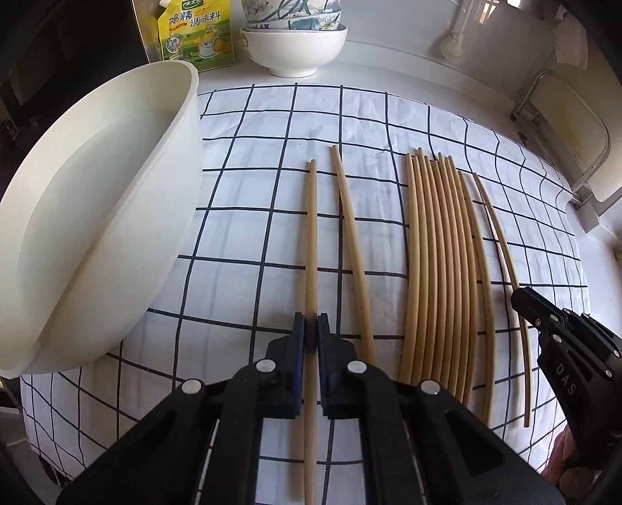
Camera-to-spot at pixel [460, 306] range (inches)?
5.2

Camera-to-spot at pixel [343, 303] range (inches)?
5.3

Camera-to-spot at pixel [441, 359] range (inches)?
4.7

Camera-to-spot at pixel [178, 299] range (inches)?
5.1

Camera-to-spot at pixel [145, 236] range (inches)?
3.3

